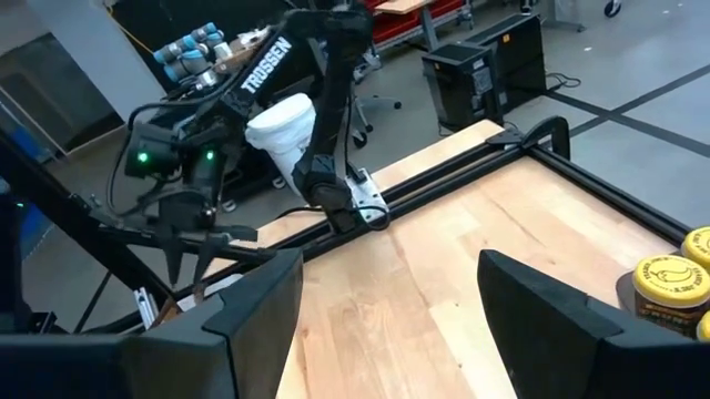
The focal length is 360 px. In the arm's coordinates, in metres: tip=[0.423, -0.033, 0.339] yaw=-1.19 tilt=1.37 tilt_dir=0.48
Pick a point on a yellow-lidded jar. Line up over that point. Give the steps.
Yellow-lidded jar: pixel (671, 280)
Going straight down, the gripper lands: below the picture
Offset right in the picture ≈ 0.167 m
Offset up in the picture ≈ 0.130 m
Picture right, in the arm's axes = (cos(yaw), sin(yaw)) = (cos(-1.19), sin(-1.19)) = (0.372, -0.928)
Picture up, in the arm's axes = (-sin(yaw), cos(yaw)) = (0.928, 0.372)
Move = offset right * picture right + offset up * picture up = 0.167 * (0.372, -0.928) + 0.130 * (0.928, 0.372) = (0.183, -0.107) m
New position = tip + move = (0.423, -0.033) + (0.183, -0.107) = (0.606, -0.140) m
Length of the move = sqrt(0.183^2 + (-0.107)^2) = 0.212 m
Lined up already (within 0.02 m)? 0.212 >= 0.02, so no
